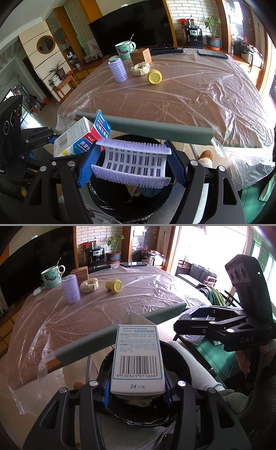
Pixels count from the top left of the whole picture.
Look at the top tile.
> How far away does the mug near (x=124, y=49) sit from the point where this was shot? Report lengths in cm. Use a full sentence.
Relative to the camera, the mug near (x=124, y=49) sits at a depth of 42.7 cm.
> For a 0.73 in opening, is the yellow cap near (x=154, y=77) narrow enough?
Nope
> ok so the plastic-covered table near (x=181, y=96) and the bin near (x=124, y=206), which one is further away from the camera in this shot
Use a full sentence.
Of the two, the plastic-covered table near (x=181, y=96) and the bin near (x=124, y=206), the farther is the bin.
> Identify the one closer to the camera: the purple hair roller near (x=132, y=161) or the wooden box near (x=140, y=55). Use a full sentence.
Comparing how far the purple hair roller near (x=132, y=161) and the wooden box near (x=140, y=55) are from the camera, the nearer is the purple hair roller.
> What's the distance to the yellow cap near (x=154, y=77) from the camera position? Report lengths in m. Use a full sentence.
The yellow cap near (x=154, y=77) appears at a camera distance of 0.240 m.
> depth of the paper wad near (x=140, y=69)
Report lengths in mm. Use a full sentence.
In camera coordinates, the paper wad near (x=140, y=69) has a depth of 290 mm.
